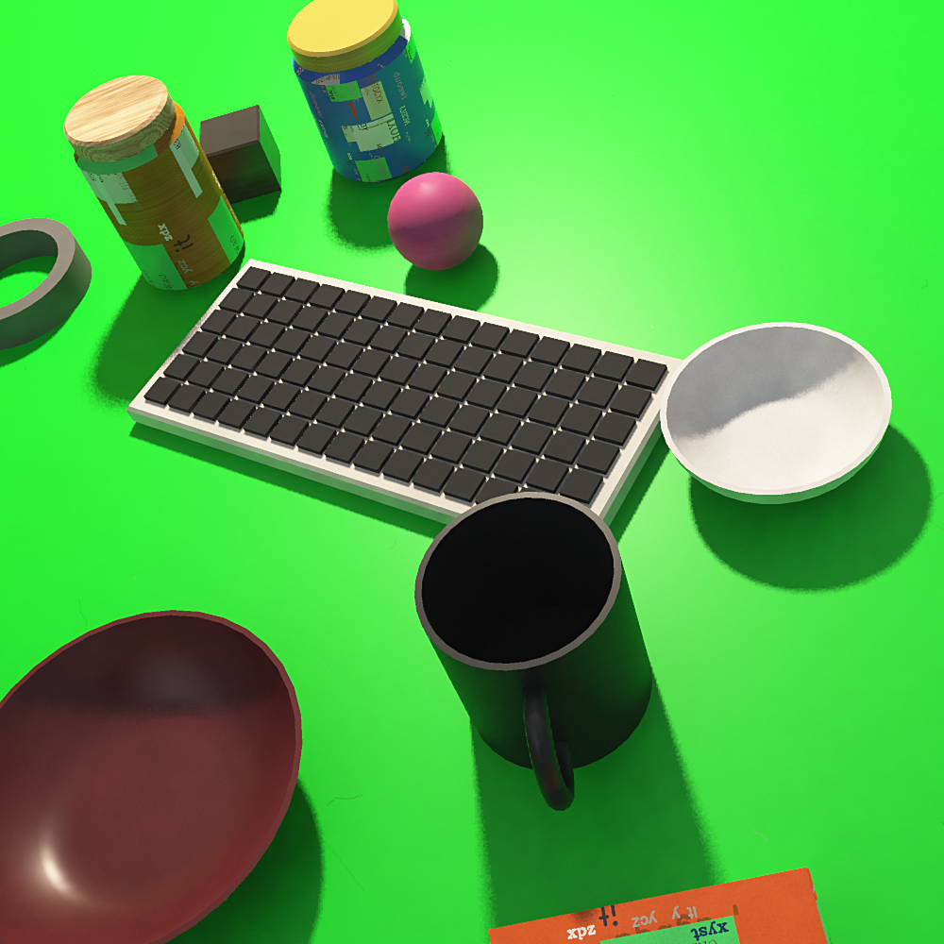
Give me the range from the camera to the bowl at (x=141, y=779).
[A] 0.300m
[B] 2.447m
[C] 1.215m
[D] 0.603m
[D] 0.603m
I want to know how far the block at (x=242, y=153) is from the camera.
[A] 0.367m
[B] 1.272m
[C] 0.841m
[D] 0.556m
[C] 0.841m
Give an estimate of the distance between the ball at (x=435, y=221) and the block at (x=242, y=153).
[A] 0.179m
[B] 0.795m
[C] 0.377m
[D] 1.675m
[A] 0.179m
Kindly provide the distance between the bowl at (x=141, y=779) and the jar at (x=154, y=182).
[A] 0.244m
[B] 0.350m
[B] 0.350m
Which is farther from the spot the photo was taken from, the point at (x=111, y=74) or the ball at (x=435, y=221)?
[A] the ball at (x=435, y=221)
[B] the point at (x=111, y=74)
[B] the point at (x=111, y=74)
i need the depth for the jar at (x=154, y=182)
[A] 0.756m
[B] 1.213m
[A] 0.756m
